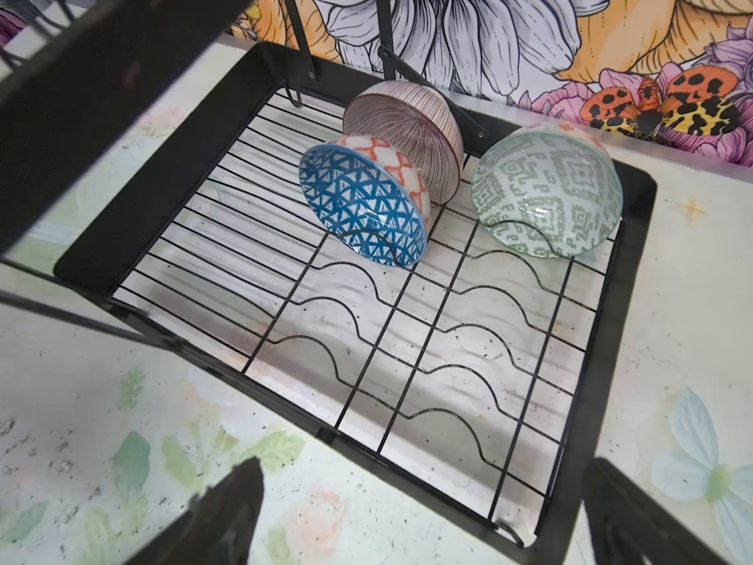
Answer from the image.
### Would the grey-green bowl seen at (547, 194) be close enough for the gripper if its fingertips can move just 70 cm?
A) Yes B) No
A

### Taking the grey-green bowl seen at (547, 194) as the reference point, is the blue-triangled bowl seen at (360, 204) to the right or to the left in the picture?
A) right B) left
B

### In image coordinates, is the grey-green bowl seen at (547, 194) located right or left of the pink-lined bowl seen at (410, 128)?
A) left B) right
B

### Moving forward 10 cm, would the gripper's fingertips go farther than the pink-lined bowl seen at (410, 128)?
A) No B) Yes
A

### robot gripper, reach the pink-lined bowl seen at (410, 128): which vertical image direction?
A) down B) up
B

